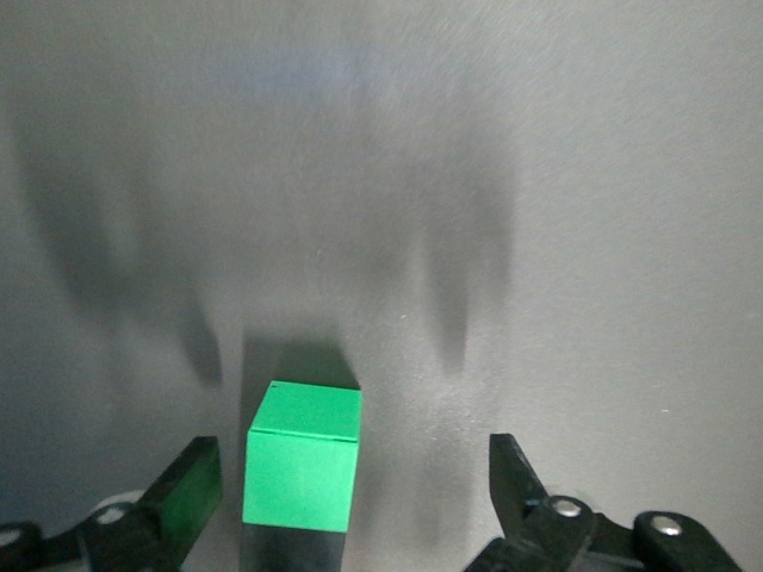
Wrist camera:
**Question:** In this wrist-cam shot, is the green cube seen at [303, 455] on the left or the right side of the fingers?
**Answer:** Left, no doubt.

